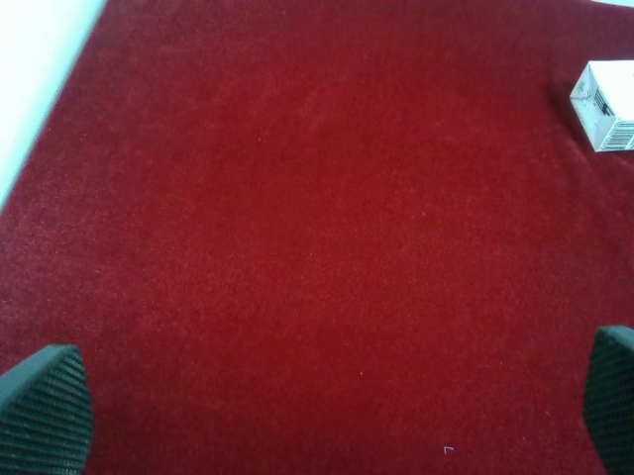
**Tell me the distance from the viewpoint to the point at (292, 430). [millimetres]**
Approximately 353 millimetres

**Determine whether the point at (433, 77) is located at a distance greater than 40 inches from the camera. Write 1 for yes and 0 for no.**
0

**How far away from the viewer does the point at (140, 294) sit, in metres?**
Approximately 0.398 metres

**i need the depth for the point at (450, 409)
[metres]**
Approximately 0.364 metres

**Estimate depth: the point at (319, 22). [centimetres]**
Approximately 56.2 centimetres

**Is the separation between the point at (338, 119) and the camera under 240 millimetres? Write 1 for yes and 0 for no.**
0

